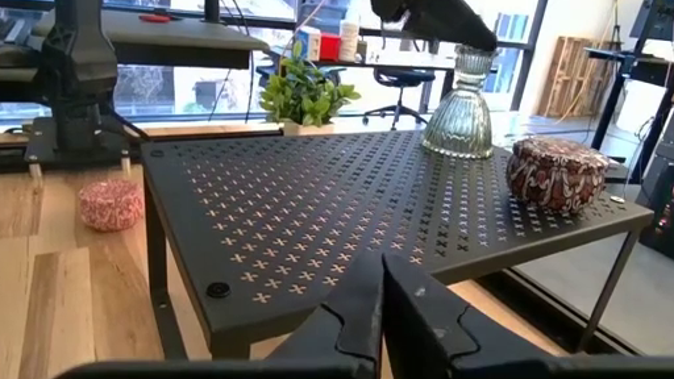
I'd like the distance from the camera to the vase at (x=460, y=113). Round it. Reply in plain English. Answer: Depth: 0.38 meters.
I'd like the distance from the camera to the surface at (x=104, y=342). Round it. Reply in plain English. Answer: Depth: 0.32 meters.
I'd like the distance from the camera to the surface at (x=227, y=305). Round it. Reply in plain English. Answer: Depth: 0.17 meters.
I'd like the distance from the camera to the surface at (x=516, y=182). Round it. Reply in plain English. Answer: Depth: 0.29 meters.
